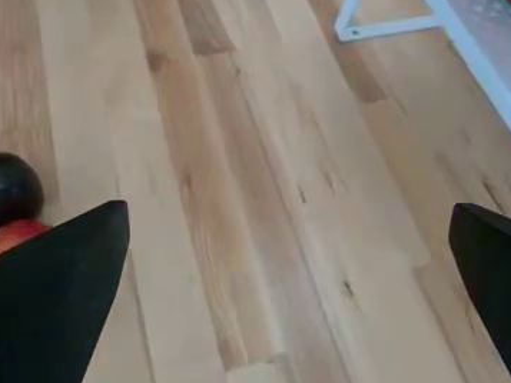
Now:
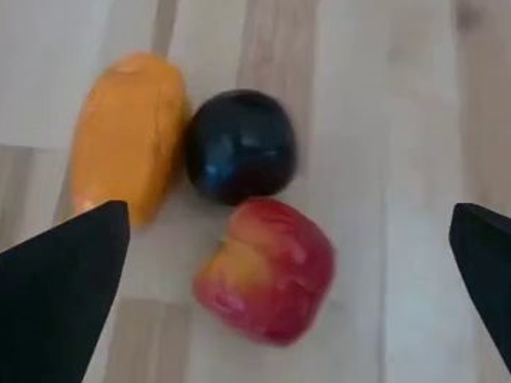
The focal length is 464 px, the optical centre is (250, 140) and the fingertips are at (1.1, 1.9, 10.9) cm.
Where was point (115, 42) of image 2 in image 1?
out of view
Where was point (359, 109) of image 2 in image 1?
[92, 142]
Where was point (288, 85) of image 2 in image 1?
[34, 140]
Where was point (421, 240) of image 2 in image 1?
[152, 212]
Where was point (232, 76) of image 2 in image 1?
out of view
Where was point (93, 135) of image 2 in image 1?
out of view
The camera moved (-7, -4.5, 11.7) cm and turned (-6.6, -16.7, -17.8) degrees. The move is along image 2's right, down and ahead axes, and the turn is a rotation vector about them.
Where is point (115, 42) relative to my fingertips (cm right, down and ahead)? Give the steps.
Match in image 1: out of view, so can't triangulate
Depth by eye ≈ 29.5 cm
Right of the camera = (x - centre x) * depth / focal length = (115 - 250) * 29.5 / 464 = -8.6 cm
Down from the camera = (y - centre y) * depth / focal length = (42 - 140) * 29.5 / 464 = -6.2 cm
From the fingertips = (right, down, depth) - fingertips = (-8.6, -6.2, 29.5) - (1.1, 1.9, 10.9) = (-9.7, -8.1, 18.6) cm
If I closed now, would that point be between the fingertips? no
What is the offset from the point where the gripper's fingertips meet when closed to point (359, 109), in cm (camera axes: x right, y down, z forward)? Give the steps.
Match in image 1: (92, 142)
Lens distortion: small
With the camera's turn undone = (92, 142) rotated by (6.6, 16.7, 17.8) degrees = (245, 64)
Shift in x = 245 - 359 = -114 px
Pixels from centre = 245 - 250 = -5 px
Depth = (focal length * move right - pixels from centre * move ahead) / shift = (464 * (-7) - (-5) * 11.7) / (-114) = (-3248 - (-58.5)) / (-114) = -3189.5 / (-114) = 28.0 cm
Right of the camera = (x - centre x) * depth / focal length = (359 - 250) * 28.0 / 464 = 6.6 cm
Down from the camera = (y - centre y) * depth / focal length = (109 - 140) * 28.0 / 464 = -1.9 cm
From the fingertips = (right, down, depth) - fingertips = (6.6, -1.9, 28.0) - (1.1, 1.9, 10.9) = (5.5, -3.8, 17.1) cm
If I closed now, would that point be between the fingertips? no
